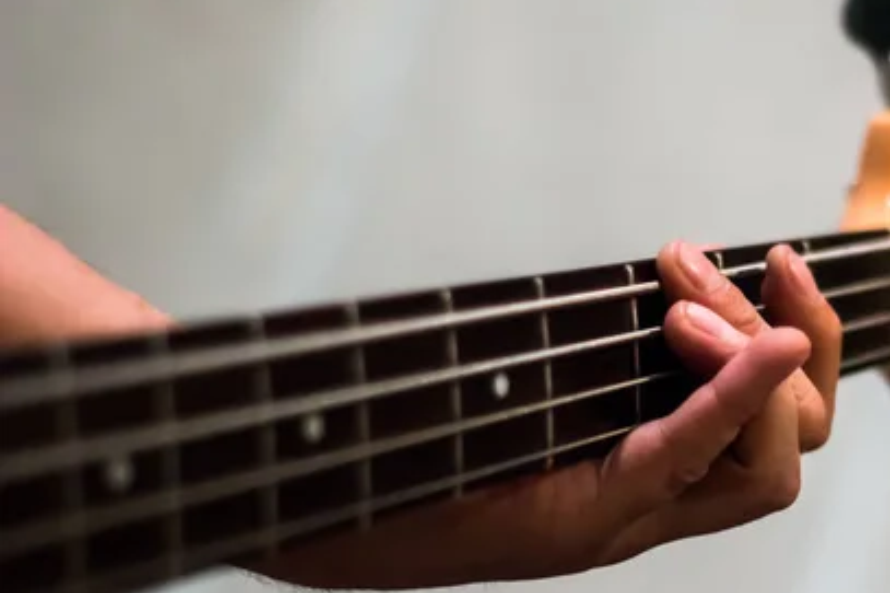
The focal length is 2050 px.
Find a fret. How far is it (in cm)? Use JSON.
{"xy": [311, 423], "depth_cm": 41.7}
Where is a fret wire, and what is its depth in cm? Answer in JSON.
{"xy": [71, 486], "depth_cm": 38.2}
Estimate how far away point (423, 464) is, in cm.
44.0
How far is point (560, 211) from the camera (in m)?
0.881
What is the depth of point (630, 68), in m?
0.889
